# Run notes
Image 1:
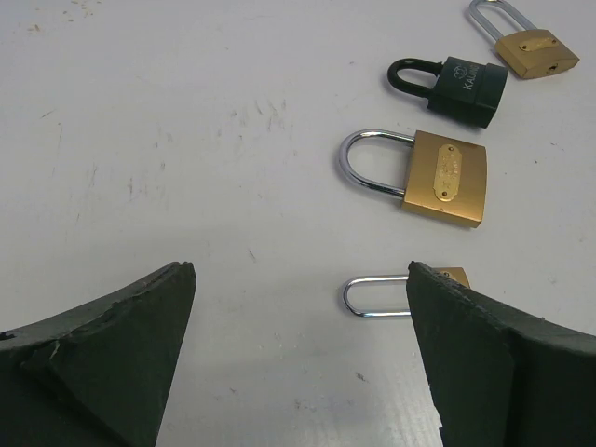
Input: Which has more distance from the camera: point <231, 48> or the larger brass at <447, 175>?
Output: Looks like point <231, 48>.
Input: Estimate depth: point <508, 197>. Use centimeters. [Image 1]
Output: 25.1 cm from the camera.
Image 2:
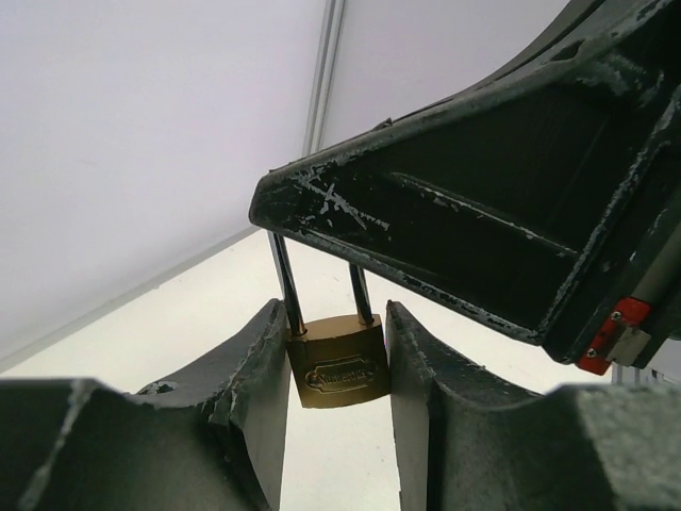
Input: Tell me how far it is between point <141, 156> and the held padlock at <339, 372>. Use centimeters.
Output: That's roughly 56.4 cm.
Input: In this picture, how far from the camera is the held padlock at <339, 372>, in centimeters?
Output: The camera is 12.6 cm from the held padlock at <339, 372>.
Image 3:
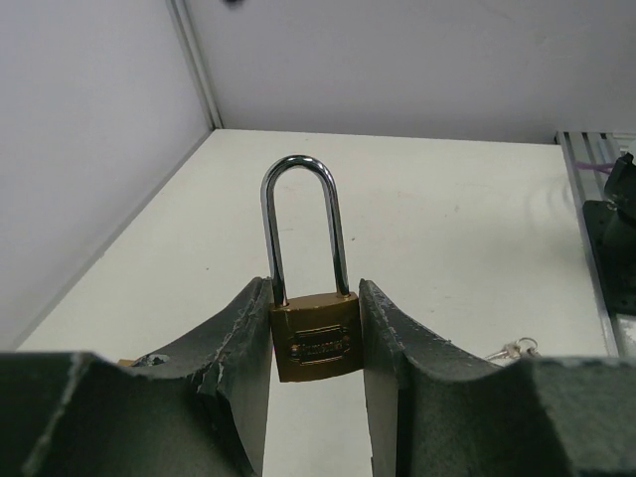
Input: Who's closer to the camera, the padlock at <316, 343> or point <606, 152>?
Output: Should be the padlock at <316, 343>.
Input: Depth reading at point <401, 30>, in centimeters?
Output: Its depth is about 67.9 cm.
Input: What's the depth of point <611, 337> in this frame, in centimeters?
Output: It's about 42.8 cm away.
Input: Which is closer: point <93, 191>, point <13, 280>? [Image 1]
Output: Point <13, 280>, by the look of it.
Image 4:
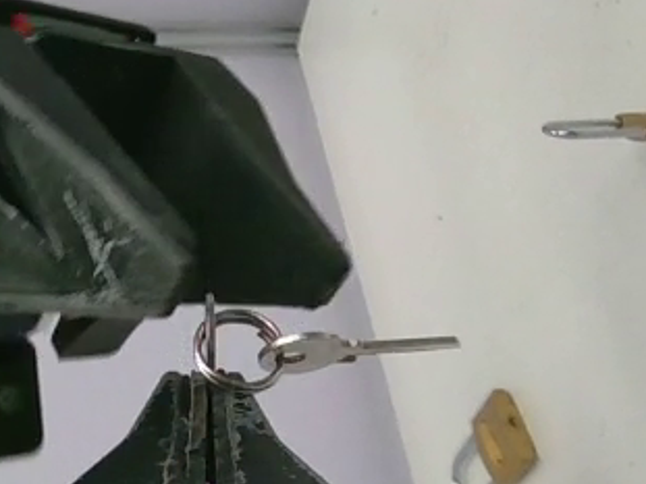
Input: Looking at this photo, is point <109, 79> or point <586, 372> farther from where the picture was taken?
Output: Point <586, 372> is the farther one.
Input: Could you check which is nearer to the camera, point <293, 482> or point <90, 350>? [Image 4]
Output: It looks like point <293, 482> is nearer.
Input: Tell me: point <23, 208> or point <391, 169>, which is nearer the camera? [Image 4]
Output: Point <23, 208> is in front.
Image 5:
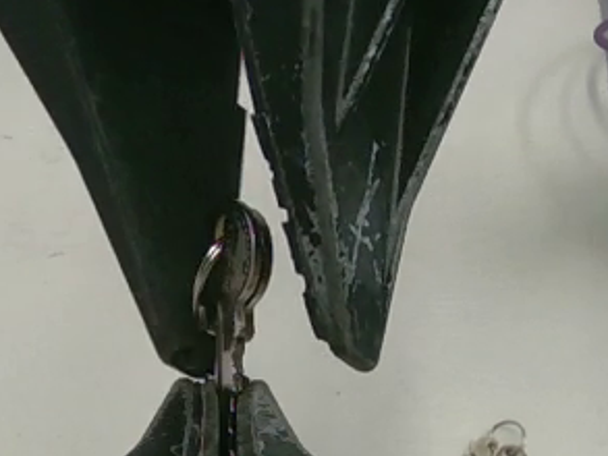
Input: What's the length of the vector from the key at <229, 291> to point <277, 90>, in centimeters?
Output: They're about 4.2 cm apart.
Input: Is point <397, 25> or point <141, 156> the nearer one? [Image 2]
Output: Point <141, 156> is the nearer one.
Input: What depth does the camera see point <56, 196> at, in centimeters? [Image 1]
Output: About 23.7 cm.
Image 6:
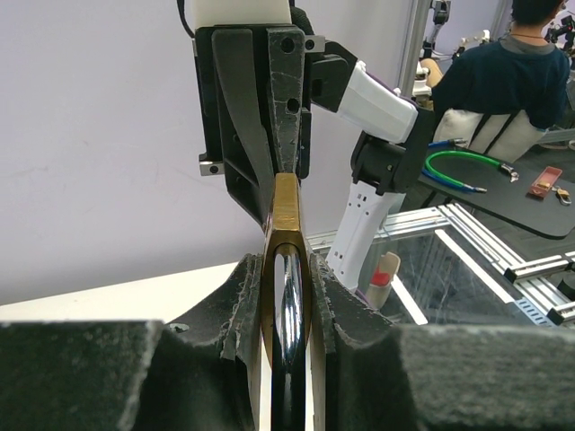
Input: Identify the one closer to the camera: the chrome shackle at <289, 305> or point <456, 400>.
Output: Going with point <456, 400>.
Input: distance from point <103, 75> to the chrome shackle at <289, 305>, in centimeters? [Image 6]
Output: Somewhere around 66.5 cm.
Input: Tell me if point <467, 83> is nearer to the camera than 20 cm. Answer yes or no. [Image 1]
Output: no
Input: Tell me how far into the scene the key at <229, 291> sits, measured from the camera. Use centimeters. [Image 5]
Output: I'd say 14.1 cm.
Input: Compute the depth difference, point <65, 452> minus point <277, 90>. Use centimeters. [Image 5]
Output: 40.9 cm farther.
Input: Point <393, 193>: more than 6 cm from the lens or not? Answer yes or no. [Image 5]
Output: yes
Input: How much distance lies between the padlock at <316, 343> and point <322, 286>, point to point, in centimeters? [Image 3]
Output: Best guess: 40.0 cm.
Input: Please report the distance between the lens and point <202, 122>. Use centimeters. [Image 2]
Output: 64.9 cm from the camera.
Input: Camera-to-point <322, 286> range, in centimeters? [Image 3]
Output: Depth: 52.5 cm.
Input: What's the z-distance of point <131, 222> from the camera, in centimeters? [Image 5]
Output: Point <131, 222> sits about 12.8 cm away.
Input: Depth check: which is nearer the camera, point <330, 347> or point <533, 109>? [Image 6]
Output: Point <330, 347> sits closer.
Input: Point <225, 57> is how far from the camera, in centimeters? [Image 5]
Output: Looks like 14.9 cm.
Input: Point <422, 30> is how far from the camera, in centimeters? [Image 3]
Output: 67.0 cm, roughly.
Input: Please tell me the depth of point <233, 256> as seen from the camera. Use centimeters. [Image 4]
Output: Roughly 18.1 cm from the viewpoint.
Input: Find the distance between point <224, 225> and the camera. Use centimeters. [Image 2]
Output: The depth is 80.8 cm.
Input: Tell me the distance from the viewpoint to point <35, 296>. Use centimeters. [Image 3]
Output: It's about 55.5 cm away.
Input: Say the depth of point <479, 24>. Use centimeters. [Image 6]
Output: Around 245.7 cm.
